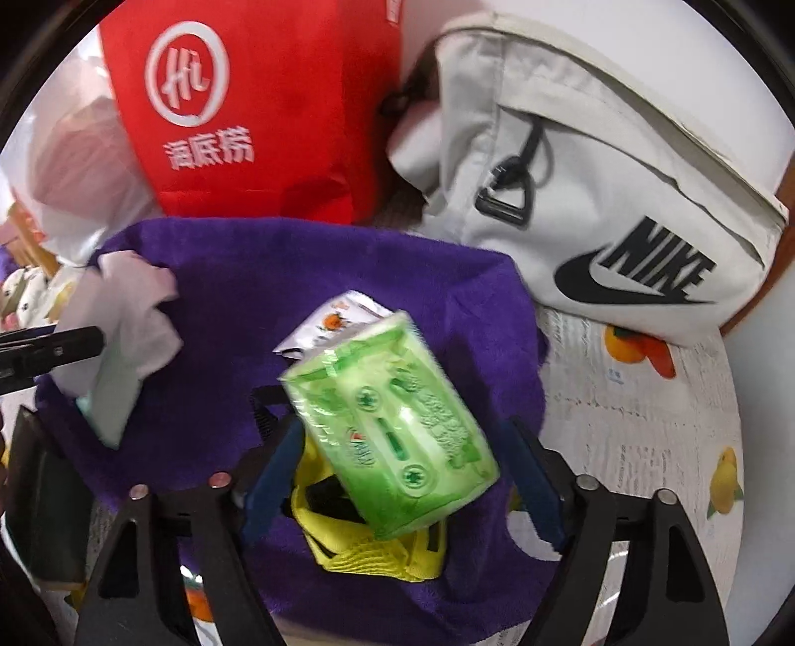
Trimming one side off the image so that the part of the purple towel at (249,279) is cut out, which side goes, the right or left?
left
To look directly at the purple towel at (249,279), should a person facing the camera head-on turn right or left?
right
